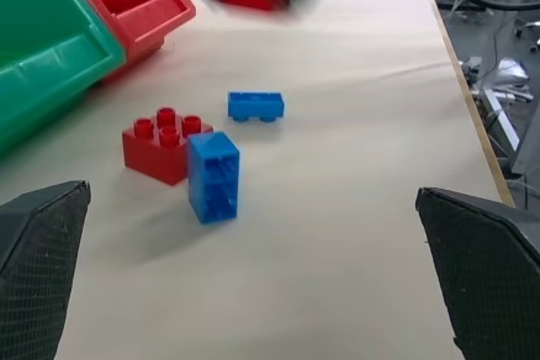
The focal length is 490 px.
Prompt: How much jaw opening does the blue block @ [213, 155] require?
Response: Just about 2.2 centimetres.

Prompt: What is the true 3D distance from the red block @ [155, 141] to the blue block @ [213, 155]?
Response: My estimate is 5.5 centimetres.

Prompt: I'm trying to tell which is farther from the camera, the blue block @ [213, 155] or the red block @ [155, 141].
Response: That's the red block.

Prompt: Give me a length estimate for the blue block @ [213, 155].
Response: It's about 3.8 centimetres long.

